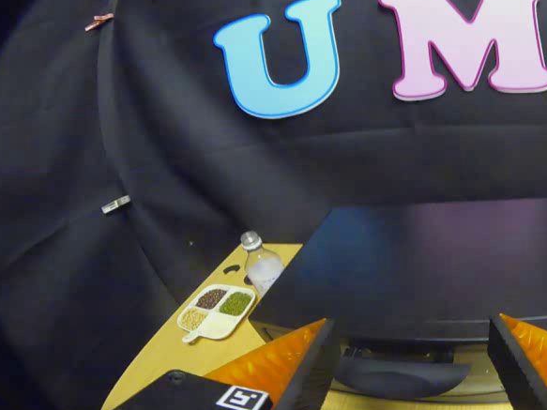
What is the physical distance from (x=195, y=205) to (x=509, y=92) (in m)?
0.92

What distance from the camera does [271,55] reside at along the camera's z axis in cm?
70.2

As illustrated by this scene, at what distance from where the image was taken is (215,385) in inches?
3.41

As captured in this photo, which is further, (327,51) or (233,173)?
(233,173)

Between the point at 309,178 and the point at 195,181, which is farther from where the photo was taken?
the point at 195,181

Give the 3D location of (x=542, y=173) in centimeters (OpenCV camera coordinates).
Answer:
(61.6, -9.0, 51.1)

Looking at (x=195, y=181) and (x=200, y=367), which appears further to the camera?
(x=195, y=181)

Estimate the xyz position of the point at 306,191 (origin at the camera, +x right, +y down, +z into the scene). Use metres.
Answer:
(0.087, -0.040, 0.820)

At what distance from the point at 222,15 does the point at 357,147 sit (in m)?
0.59

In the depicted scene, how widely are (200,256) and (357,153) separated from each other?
62.9 centimetres

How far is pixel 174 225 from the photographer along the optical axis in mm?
934

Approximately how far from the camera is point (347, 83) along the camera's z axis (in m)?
0.66

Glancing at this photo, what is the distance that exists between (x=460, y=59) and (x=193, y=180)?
802 mm

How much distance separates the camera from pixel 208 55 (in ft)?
2.52

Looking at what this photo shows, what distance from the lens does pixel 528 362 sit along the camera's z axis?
0.07 m

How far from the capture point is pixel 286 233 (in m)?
0.90

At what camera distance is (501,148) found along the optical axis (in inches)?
21.36

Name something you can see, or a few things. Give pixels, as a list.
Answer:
- dark handle (400,371)
- clear plastic bottle (261,263)
- black box-shaped toaster oven (447,263)
